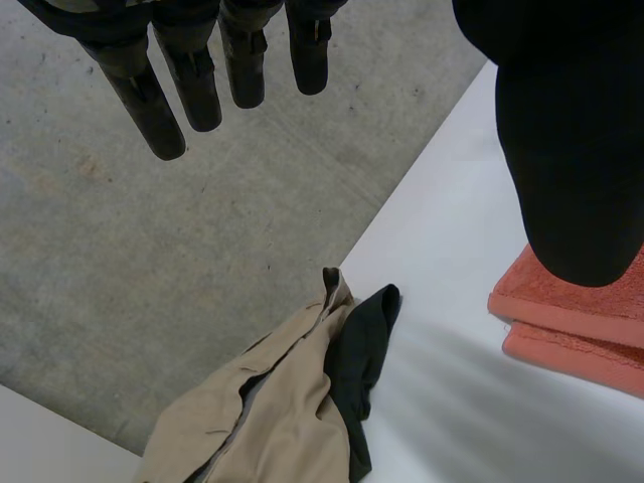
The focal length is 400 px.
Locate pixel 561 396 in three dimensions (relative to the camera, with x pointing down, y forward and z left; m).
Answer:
(0.092, 0.237, -0.145)

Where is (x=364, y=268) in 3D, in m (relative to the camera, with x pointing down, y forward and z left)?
(0.035, 0.602, -0.063)

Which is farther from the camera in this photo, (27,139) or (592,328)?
(27,139)

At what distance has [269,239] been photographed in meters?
0.664

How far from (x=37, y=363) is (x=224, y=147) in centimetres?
42.7

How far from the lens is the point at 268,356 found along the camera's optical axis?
1.510 feet

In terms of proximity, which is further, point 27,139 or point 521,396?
point 27,139

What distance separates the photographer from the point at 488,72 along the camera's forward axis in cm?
71.9

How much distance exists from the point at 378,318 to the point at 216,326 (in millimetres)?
330

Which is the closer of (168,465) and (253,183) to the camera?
(168,465)

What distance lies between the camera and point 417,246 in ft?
1.650

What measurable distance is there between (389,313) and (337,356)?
7.3 cm

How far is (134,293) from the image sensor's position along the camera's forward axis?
607 mm

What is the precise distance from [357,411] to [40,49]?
63.7 cm

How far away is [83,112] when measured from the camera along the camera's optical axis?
573 millimetres

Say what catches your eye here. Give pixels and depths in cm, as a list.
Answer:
- dark garment (362, 352): 40.8 cm
- beige garment (263, 413): 36.0 cm

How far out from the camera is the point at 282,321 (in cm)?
68.0

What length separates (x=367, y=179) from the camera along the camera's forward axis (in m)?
0.711
